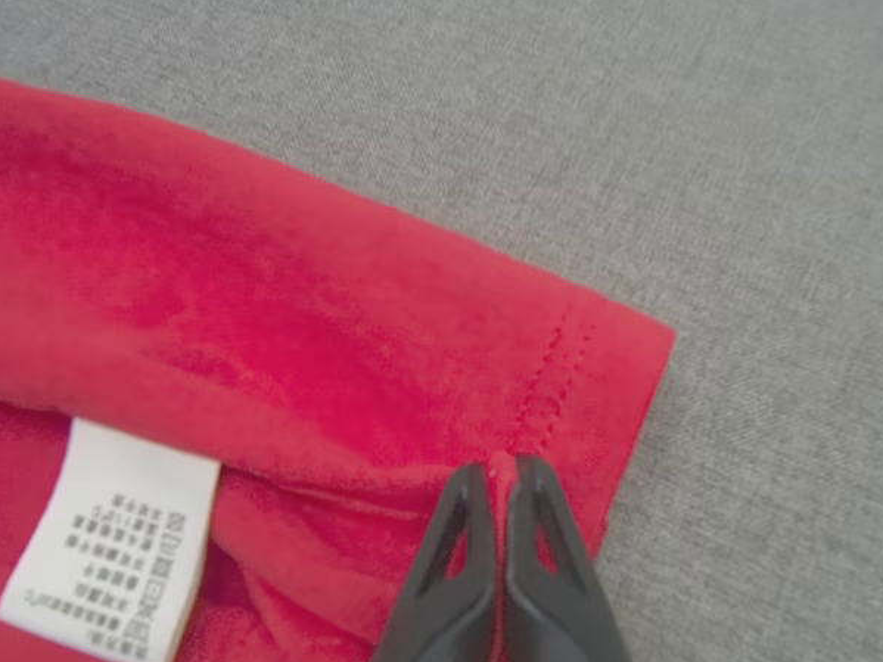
Q1. Can the hand, opened 1.2 cm, get around the care label?
A1. Nope.

Q2. What's the camera depth reading for the care label? Give it in cm. Roughly is fine. Number only.
A2. 11

